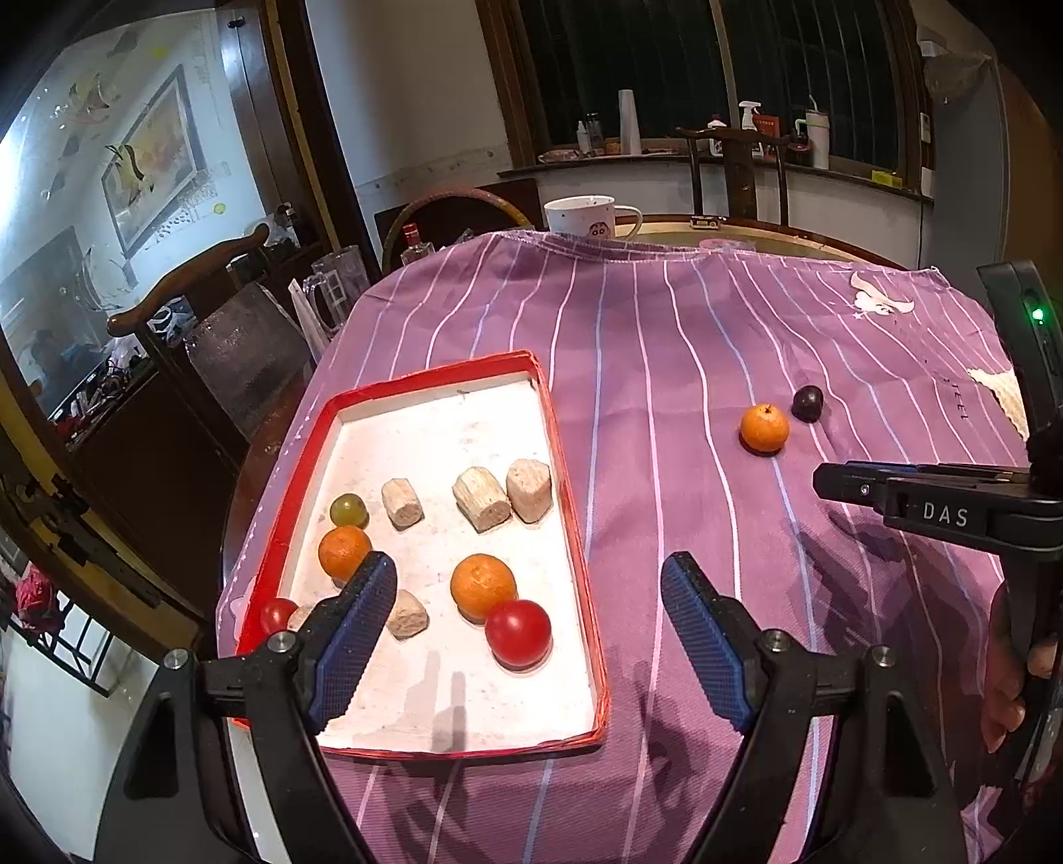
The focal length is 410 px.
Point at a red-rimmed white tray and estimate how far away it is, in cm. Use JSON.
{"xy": [433, 694], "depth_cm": 17.7}
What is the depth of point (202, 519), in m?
0.888
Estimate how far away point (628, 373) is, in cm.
33.4
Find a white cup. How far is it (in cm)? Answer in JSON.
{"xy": [581, 214], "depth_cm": 47.8}
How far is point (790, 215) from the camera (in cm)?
116.7
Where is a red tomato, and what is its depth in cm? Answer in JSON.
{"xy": [518, 625], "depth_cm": 17.2}
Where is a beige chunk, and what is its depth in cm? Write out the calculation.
Location: (482, 499)
Endpoints: (464, 471), (496, 524)
Apparent span = √((496 − 464)² + (524 − 471)²) = 62 px
True span ≈ 3.8 cm
Depth = focal length × true span / apparent span = 410 × 3.8 / 62 = 25.1 cm
